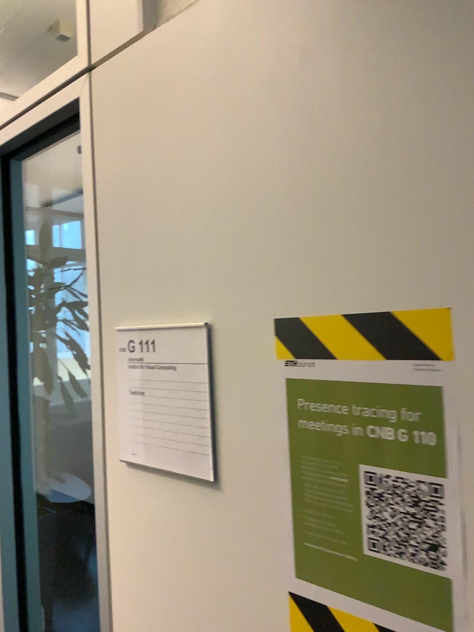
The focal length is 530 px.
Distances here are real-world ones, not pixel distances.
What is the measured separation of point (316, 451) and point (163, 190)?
428 millimetres

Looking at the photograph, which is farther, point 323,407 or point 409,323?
point 323,407

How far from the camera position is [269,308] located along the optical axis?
2.10 feet

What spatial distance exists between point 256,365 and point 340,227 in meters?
0.20

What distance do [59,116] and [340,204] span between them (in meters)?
0.70

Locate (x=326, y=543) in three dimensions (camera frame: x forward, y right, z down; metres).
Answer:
(0.59, 0.10, 0.26)

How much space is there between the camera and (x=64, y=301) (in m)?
2.87

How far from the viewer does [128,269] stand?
83 cm

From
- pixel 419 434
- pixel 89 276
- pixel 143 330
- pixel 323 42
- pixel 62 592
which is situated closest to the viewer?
pixel 419 434

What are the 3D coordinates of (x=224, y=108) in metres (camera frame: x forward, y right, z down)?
(0.68, -0.01, -0.26)

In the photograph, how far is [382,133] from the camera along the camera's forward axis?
1.76ft

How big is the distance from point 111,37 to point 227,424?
2.12ft

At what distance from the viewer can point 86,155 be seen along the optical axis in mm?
938

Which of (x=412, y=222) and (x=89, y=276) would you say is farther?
(x=89, y=276)

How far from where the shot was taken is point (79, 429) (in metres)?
2.79

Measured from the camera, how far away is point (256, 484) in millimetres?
657

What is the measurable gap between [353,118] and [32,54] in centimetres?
242

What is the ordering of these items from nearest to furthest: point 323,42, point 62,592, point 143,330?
point 323,42 < point 143,330 < point 62,592

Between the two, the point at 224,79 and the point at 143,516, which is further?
the point at 143,516

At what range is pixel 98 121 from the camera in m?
0.89

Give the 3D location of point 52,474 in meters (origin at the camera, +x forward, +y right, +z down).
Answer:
(2.75, -0.96, 0.86)

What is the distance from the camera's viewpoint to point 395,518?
53cm

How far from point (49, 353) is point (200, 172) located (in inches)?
94.0
